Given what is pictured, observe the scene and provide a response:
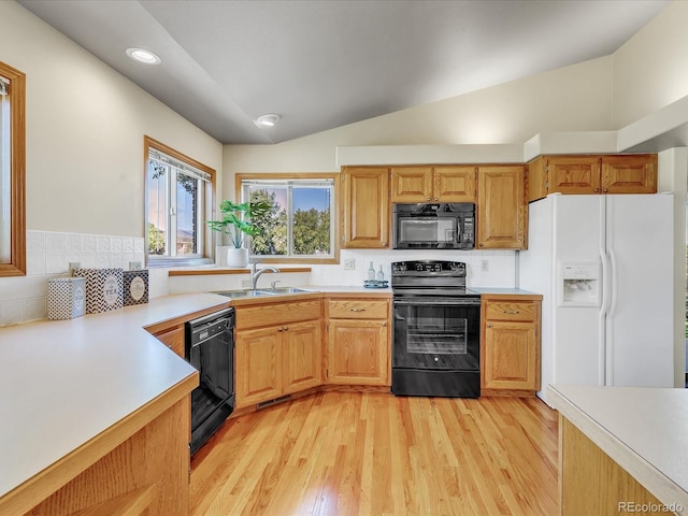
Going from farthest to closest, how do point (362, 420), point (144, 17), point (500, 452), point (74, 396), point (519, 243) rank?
1. point (519, 243)
2. point (362, 420)
3. point (500, 452)
4. point (144, 17)
5. point (74, 396)

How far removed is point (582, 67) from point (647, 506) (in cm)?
402

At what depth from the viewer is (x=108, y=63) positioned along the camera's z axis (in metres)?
2.06

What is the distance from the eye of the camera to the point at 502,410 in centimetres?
266

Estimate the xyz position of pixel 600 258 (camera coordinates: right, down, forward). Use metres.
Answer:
(1.95, 0.00, 2.57)

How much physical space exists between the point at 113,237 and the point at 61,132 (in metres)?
0.65

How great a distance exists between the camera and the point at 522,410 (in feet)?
8.76

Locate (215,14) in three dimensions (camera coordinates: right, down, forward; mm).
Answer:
(-637, -1208, 1679)

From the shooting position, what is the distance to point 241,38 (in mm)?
1880

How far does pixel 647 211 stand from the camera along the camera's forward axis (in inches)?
99.7

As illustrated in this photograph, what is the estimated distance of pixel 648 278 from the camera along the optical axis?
253 centimetres

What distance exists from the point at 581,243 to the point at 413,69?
1880 mm

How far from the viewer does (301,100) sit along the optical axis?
9.03ft

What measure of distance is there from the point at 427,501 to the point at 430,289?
6.36ft

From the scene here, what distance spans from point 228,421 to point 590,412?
232 cm

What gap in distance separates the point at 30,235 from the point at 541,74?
4.32m

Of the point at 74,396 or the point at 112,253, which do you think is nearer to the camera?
the point at 74,396

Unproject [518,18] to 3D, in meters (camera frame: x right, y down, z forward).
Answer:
(1.17, -1.61, 2.27)

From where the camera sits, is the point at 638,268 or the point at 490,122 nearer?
the point at 638,268

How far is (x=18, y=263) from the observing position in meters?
1.59

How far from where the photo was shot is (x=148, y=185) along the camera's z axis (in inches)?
101

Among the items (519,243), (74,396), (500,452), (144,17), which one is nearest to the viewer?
(74,396)
